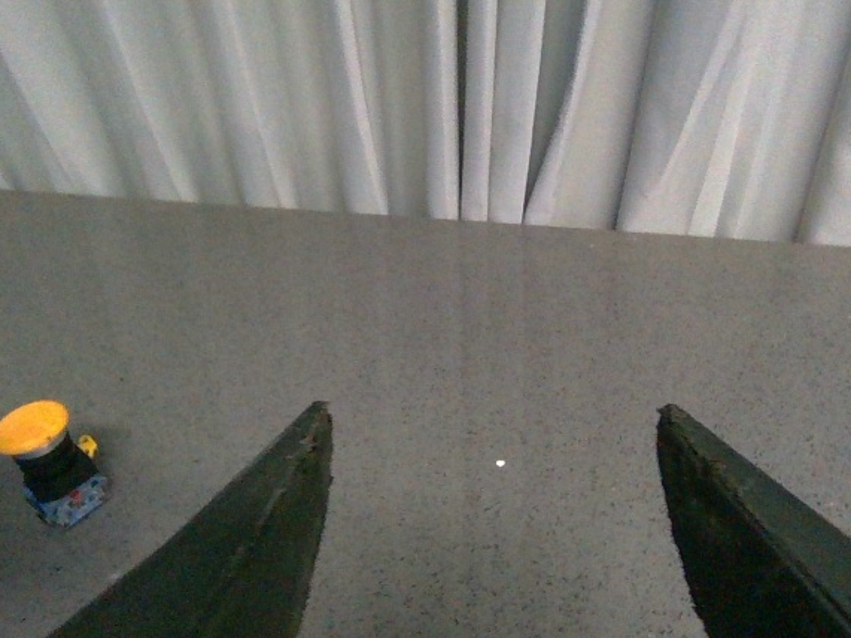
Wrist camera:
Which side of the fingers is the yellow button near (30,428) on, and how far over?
Left 0.236 metres
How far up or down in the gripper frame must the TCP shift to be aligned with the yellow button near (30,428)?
Down 0.159 metres
